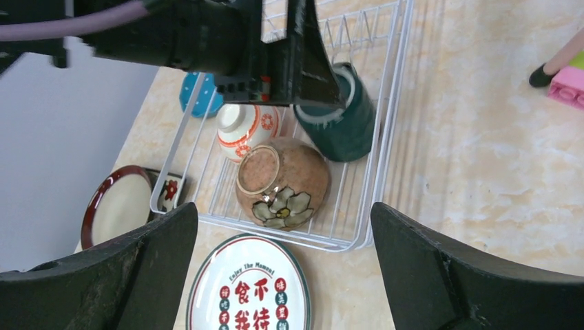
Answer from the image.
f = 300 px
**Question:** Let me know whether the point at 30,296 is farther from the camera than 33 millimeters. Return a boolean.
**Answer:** True

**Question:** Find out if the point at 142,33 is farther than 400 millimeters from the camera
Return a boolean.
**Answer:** False

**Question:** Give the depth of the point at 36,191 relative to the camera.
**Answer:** About 674 millimeters.

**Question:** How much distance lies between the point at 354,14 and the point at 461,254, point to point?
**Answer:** About 522 millimeters.

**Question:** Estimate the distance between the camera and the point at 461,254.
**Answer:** About 83 millimeters.

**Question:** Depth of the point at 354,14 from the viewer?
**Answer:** About 514 millimeters.

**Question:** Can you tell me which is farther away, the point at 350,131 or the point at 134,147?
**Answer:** The point at 134,147.

